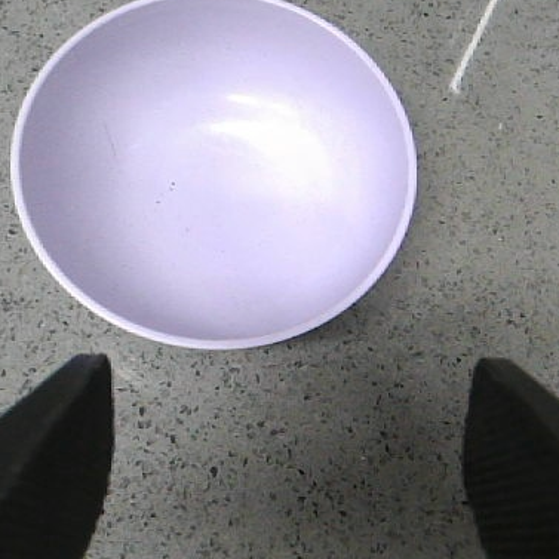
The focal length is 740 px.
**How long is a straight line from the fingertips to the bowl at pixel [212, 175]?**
roughly 184 millimeters

